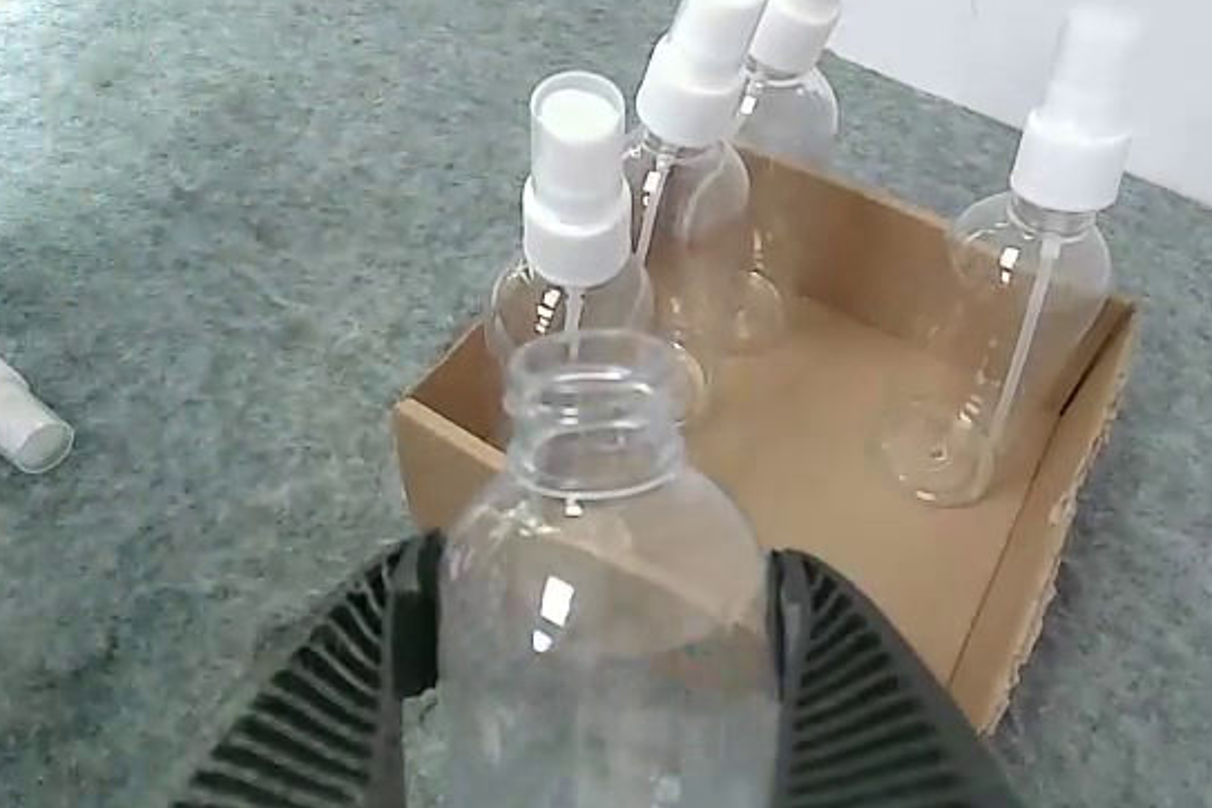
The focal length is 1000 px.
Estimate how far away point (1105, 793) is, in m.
0.316
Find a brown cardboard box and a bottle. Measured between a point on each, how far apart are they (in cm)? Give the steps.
Brown cardboard box: at (963, 576), depth ≈ 36.1 cm
Bottle: at (606, 655), depth ≈ 12.7 cm
Gap in the image plane ≈ 12.7 cm
Depth gap = 36.1 - 12.7 = 23.4 cm
Total distance = √(gap in the image plane² + depth gap²) = √(12.7² + 23.4²) = 26.6 cm
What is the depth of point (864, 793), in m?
0.090
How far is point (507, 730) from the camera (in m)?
0.131
